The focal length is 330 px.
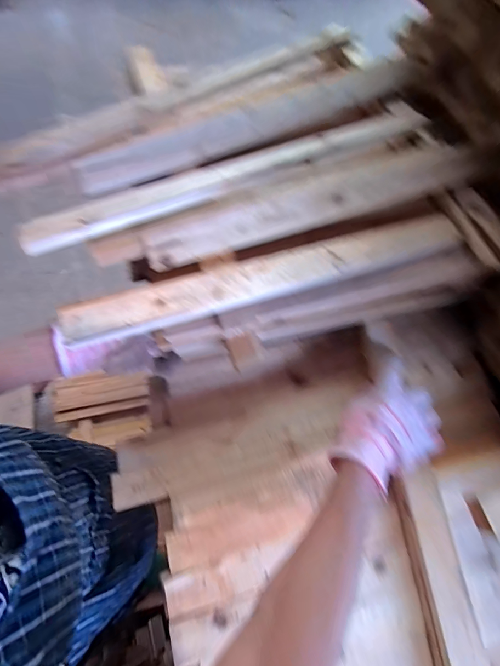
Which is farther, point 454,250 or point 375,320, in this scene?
point 375,320

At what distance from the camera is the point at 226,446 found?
43.8 centimetres

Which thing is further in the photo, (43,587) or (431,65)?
(431,65)

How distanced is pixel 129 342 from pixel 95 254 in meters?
0.11

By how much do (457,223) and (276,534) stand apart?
18.31 inches

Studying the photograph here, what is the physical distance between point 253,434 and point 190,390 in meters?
0.11

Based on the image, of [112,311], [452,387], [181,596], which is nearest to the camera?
[112,311]

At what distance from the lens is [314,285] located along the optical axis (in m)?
0.39

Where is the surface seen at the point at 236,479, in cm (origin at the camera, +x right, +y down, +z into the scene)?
(-1.7, 19.1, 42.3)

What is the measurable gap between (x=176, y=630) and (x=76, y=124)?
627mm

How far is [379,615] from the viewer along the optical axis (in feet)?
1.22

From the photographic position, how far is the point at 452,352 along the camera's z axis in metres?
0.52

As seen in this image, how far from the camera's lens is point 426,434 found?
1.311ft

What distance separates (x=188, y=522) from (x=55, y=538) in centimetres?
15.9

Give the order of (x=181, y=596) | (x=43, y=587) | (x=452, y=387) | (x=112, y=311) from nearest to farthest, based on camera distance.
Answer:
(x=43, y=587) < (x=112, y=311) < (x=181, y=596) < (x=452, y=387)

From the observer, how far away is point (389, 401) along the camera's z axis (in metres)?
0.41

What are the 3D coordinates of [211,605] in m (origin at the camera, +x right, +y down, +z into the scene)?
(-0.043, 0.307, 0.366)

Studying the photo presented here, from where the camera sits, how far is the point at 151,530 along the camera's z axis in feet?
2.29

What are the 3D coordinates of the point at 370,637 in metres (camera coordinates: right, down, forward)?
(0.135, 0.340, 0.363)

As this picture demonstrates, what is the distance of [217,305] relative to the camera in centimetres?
35.0

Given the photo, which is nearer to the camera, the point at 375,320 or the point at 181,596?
the point at 181,596

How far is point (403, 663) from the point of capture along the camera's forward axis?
34.8cm

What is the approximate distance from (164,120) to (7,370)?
379mm
